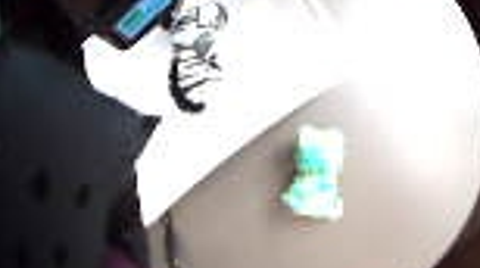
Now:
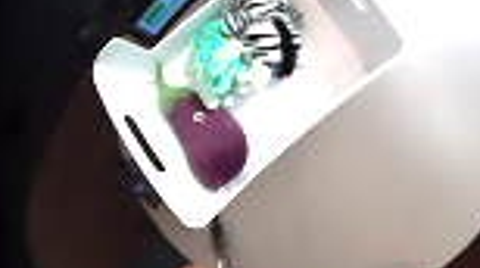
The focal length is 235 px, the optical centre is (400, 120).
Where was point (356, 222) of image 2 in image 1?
[308, 239]
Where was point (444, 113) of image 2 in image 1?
[400, 133]
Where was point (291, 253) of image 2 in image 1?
[242, 266]
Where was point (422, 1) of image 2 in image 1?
[384, 25]
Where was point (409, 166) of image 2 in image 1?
[364, 184]
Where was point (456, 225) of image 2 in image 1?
[414, 248]
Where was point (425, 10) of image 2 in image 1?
[386, 33]
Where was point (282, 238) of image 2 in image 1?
[233, 249]
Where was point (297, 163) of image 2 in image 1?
[251, 174]
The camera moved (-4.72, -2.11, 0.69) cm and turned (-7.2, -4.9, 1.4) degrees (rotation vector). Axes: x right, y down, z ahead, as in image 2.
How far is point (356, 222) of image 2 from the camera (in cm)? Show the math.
In image 1: (308, 239)
Lens distortion: too large to triangulate
Depth ~ 41.4 cm
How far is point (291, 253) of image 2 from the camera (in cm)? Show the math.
In image 1: (242, 266)
Lens distortion: too large to triangulate
Depth ~ 37.1 cm
